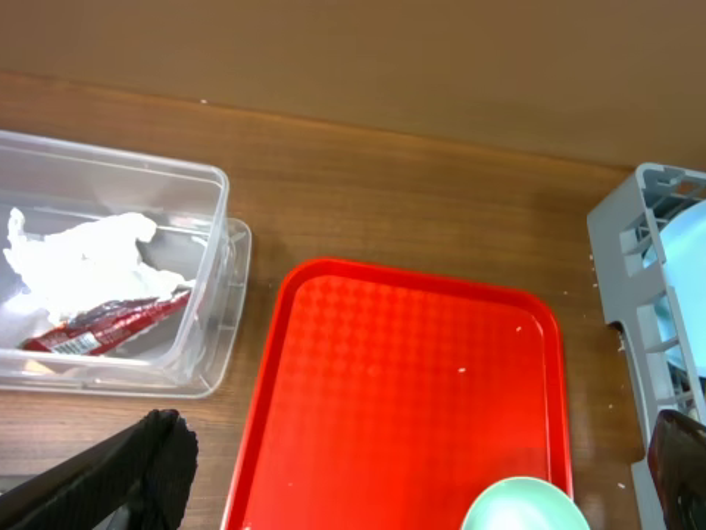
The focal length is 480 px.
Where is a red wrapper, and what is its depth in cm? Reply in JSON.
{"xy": [93, 333], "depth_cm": 38.2}
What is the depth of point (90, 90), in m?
0.563
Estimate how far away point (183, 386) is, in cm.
42.2
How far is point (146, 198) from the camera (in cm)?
45.6
